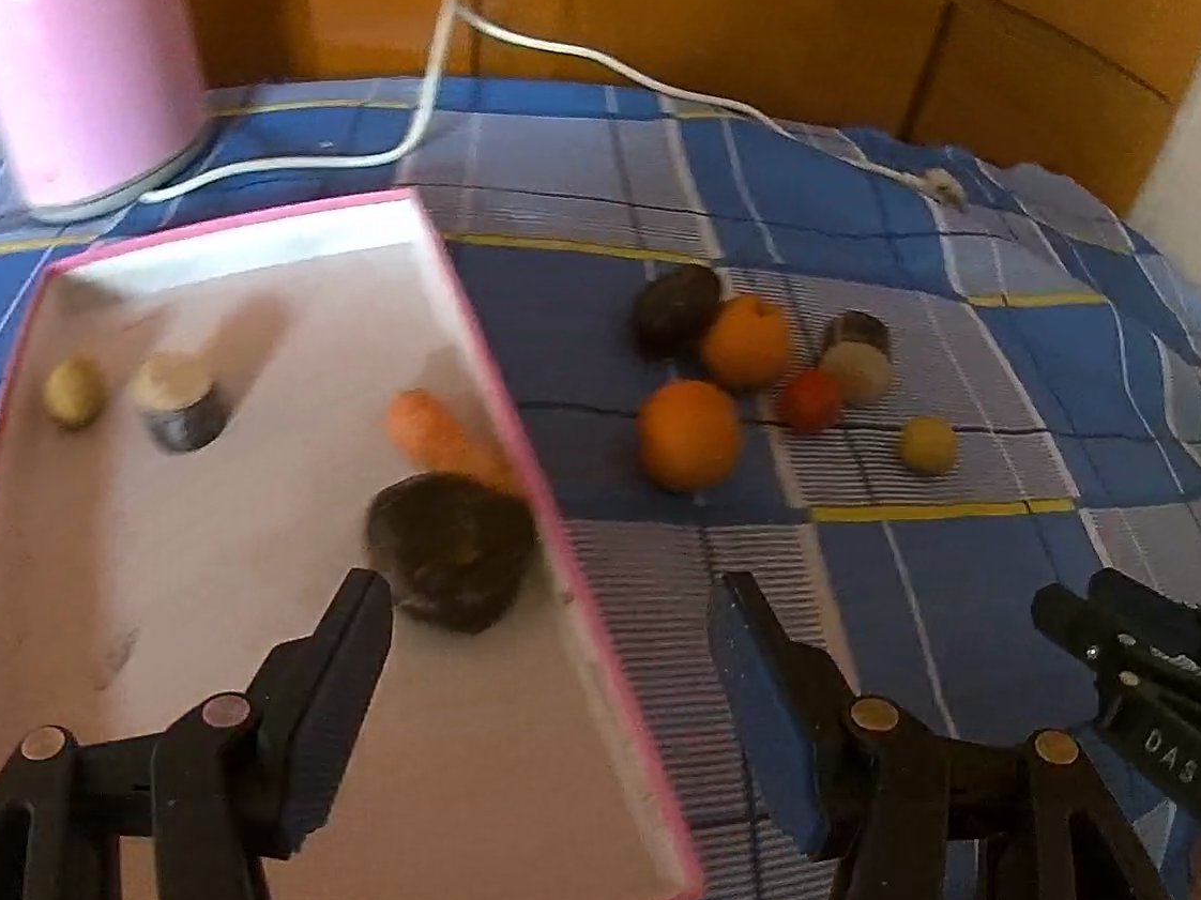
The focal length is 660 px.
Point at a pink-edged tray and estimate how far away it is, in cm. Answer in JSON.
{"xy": [507, 828], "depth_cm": 14.9}
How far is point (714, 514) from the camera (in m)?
0.230
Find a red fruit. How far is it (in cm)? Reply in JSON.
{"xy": [810, 398], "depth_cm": 24.9}
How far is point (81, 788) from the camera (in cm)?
5.7
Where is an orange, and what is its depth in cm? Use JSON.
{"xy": [686, 427], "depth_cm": 21.4}
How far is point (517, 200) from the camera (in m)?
0.348
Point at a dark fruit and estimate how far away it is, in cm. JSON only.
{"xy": [673, 311], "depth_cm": 26.0}
